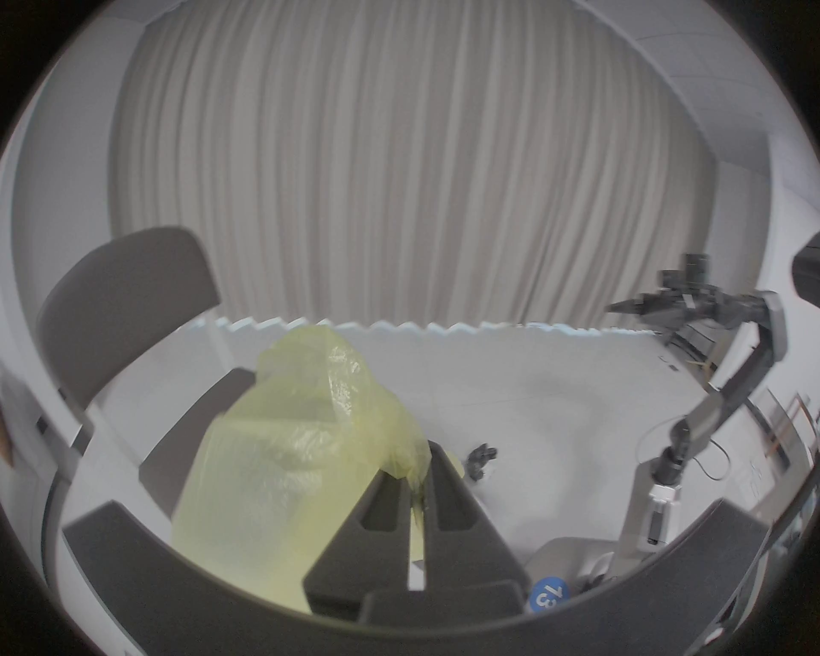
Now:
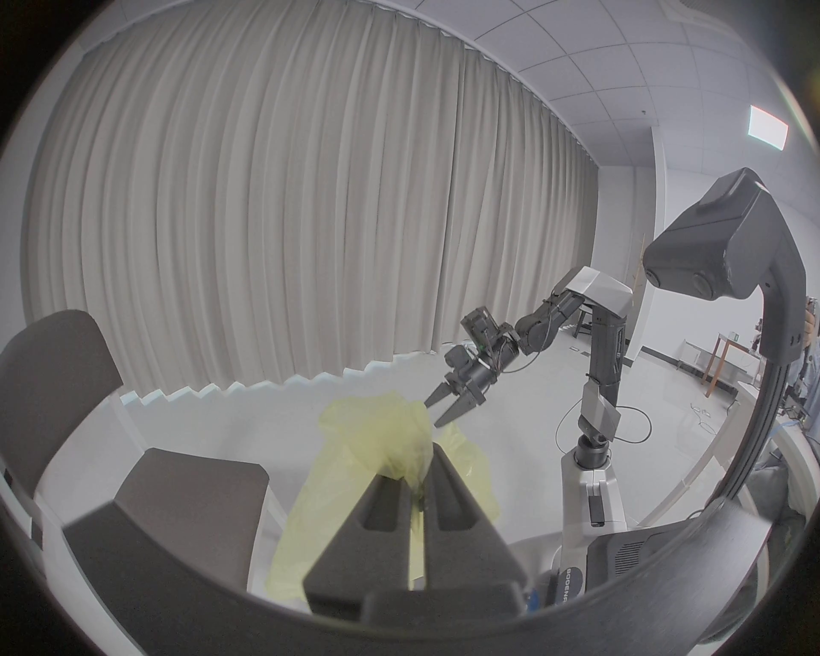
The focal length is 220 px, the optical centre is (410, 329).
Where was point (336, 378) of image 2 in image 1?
[420, 330]
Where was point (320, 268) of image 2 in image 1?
[422, 220]
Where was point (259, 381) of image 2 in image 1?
[346, 322]
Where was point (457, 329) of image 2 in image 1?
[554, 306]
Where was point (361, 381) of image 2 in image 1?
[443, 339]
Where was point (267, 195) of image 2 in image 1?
[375, 142]
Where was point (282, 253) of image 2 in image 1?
[385, 201]
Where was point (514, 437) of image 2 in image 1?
[585, 433]
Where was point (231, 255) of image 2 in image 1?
[335, 198]
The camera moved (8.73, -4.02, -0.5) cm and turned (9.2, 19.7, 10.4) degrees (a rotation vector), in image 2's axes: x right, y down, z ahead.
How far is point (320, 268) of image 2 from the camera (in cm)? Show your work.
Same point in image 1: (422, 220)
Lens distortion: small
With the camera's turn undone = (422, 220) rotated by (-9.2, -19.7, -10.4) degrees = (329, 263)
Parallax in x = 329 - 320 = 9 px, too small to triangulate
Depth ≈ 123.6 cm
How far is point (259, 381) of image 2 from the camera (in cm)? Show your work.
Same point in image 1: (346, 322)
Lens distortion: too large to triangulate
Depth ≈ 124.7 cm
